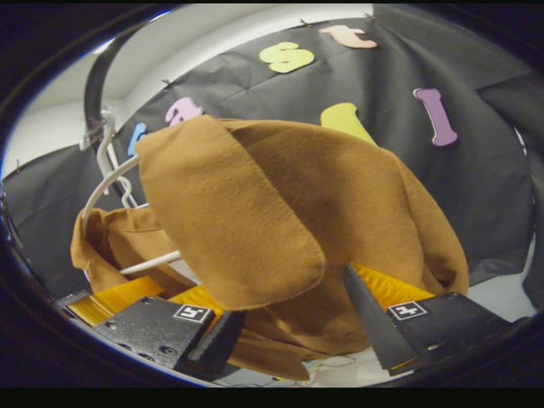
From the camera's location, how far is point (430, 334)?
45 mm

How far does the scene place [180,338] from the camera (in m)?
0.058

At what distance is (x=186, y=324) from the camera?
69 millimetres

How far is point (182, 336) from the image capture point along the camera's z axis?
0.060 meters

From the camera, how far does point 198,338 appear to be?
6.4 cm

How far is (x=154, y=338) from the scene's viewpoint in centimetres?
5.5
